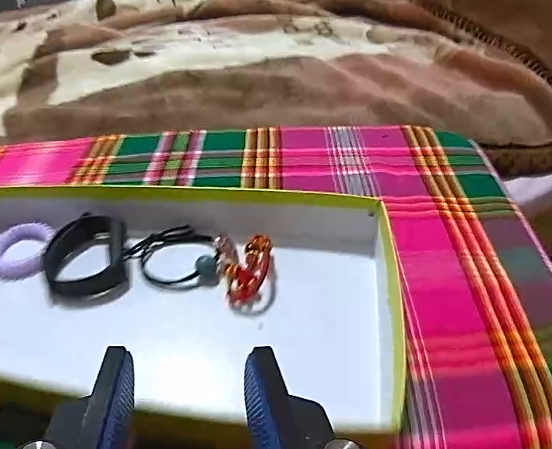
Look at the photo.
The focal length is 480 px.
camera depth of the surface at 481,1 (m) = 0.79
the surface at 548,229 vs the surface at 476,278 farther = surface at 548,229
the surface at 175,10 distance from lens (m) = 1.02
